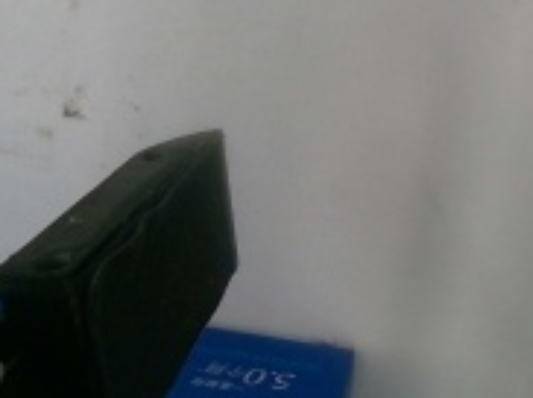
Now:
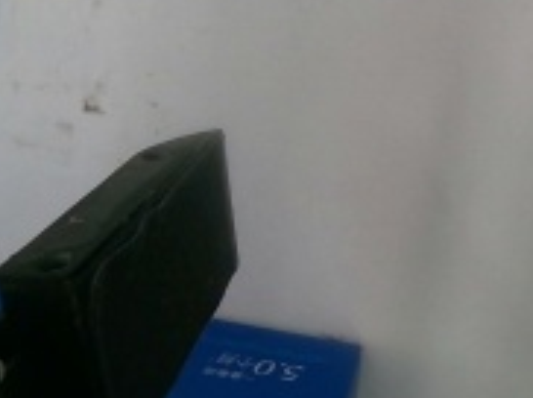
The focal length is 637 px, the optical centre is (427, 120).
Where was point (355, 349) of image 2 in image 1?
[349, 355]
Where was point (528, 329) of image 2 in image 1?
[524, 331]
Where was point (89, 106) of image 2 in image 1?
[69, 111]
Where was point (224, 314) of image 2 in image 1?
[217, 319]
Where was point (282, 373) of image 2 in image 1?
[273, 381]
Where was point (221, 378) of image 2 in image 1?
[210, 389]
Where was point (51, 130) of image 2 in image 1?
[30, 136]
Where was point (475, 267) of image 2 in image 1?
[469, 269]
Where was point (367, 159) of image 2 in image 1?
[357, 161]
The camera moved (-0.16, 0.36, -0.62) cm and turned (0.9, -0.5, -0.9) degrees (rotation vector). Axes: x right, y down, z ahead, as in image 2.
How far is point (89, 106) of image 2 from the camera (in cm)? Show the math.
In image 1: (69, 111)
Lens distortion: small
With the camera's turn undone = (69, 111) rotated by (-0.9, 0.5, 0.9) degrees = (76, 115)
Parallax in x = 76 - 89 = -13 px
Pixels from centre = 76 - 427 = -351 px
Depth = (focal length * move right - pixels from centre * move ahead) / parallax = (637 * (-0.16) - (-351) * (-0.62)) / (-13) = (-101.92 - 217.62) / (-13) = -319.54 / (-13) = 24.6 cm
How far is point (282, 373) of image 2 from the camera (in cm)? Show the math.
In image 1: (273, 381)
Lens distortion: small
With the camera's turn undone = (273, 381) rotated by (-0.9, 0.5, 0.9) degrees = (274, 390)
Parallax in y = 390 - 373 = 17 px
Pixels from centre = 390 - 120 = 270 px
Depth = (focal length * move down - pixels from centre * move ahead) / parallax = (637 * 0.36 - 270 * (-0.62)) / 17 = (229.32 - (-167.4)) / 17 = 396.72 / 17 = 23.3 cm
